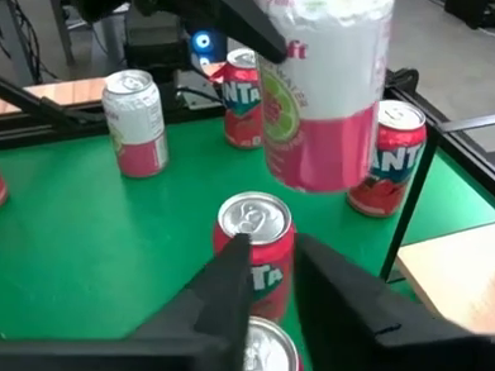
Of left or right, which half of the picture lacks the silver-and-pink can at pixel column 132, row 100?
right

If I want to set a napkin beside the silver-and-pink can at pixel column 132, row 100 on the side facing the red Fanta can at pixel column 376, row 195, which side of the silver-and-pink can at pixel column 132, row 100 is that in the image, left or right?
right

